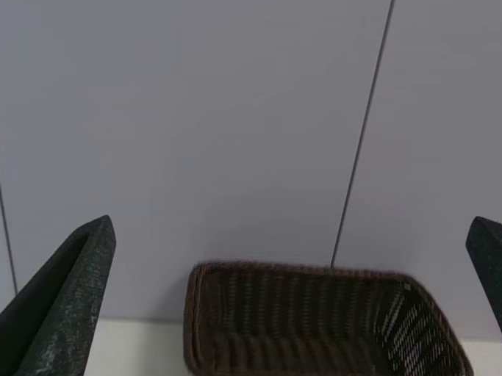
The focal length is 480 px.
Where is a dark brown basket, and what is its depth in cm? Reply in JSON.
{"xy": [323, 345], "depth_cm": 61.5}
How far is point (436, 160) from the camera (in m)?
0.535
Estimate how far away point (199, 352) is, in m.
0.459
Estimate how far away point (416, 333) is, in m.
0.570
